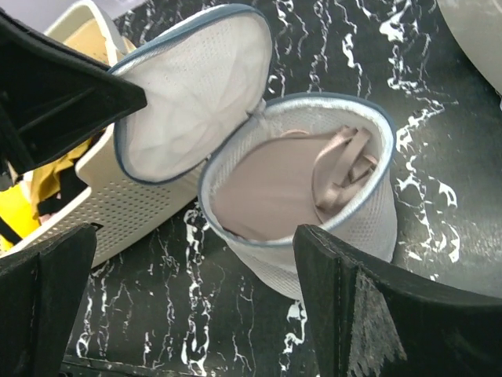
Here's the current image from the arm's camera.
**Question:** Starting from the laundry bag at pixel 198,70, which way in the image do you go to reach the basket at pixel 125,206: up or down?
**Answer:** down

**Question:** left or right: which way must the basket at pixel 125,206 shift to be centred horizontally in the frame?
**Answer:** right

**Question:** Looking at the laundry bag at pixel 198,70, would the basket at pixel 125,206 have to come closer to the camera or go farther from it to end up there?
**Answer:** closer

